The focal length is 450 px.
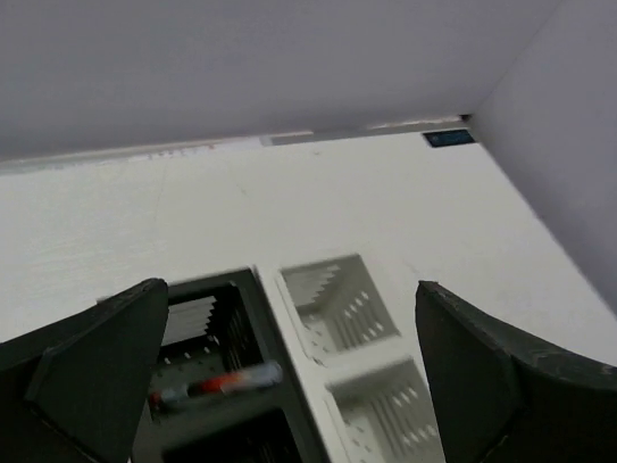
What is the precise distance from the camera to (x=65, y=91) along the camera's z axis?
0.450 meters

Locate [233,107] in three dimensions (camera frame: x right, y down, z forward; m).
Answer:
(-0.094, -0.155, 0.563)

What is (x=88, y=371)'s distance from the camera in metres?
0.097

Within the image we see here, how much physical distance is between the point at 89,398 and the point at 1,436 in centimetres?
2.8

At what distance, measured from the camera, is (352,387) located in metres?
0.343

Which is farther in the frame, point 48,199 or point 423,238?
point 423,238

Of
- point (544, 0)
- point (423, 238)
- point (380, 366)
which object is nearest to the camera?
point (380, 366)

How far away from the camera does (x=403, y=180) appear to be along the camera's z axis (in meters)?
0.647

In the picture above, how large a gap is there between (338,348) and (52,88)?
38.4cm

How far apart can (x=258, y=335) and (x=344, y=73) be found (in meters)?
0.413

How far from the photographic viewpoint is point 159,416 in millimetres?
261

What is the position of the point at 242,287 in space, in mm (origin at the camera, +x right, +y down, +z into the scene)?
(-47, 40, 320)

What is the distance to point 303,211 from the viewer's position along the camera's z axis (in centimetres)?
55.4

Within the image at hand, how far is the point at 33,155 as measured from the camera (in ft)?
1.626

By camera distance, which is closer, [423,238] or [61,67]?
[61,67]

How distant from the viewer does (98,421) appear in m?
0.101

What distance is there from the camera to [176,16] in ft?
1.425

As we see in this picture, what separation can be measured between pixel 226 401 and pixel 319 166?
15.47 inches

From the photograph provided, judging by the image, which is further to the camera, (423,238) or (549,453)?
(423,238)

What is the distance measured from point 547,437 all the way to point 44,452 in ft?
0.287

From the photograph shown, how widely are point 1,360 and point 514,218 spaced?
0.701m

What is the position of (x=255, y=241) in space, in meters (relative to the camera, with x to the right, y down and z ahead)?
(-0.060, 0.012, 0.505)

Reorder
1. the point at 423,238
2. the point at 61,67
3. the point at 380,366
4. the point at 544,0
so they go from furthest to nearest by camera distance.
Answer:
1. the point at 544,0
2. the point at 423,238
3. the point at 61,67
4. the point at 380,366
